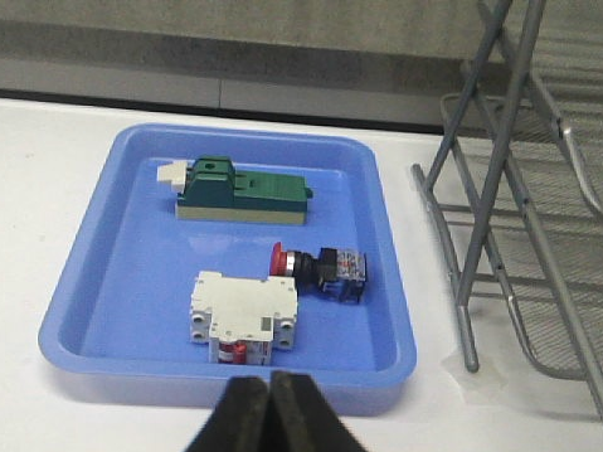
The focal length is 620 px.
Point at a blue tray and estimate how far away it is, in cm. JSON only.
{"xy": [113, 327], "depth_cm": 45.7}
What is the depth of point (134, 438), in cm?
39.5
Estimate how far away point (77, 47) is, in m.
0.653
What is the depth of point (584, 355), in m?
0.307
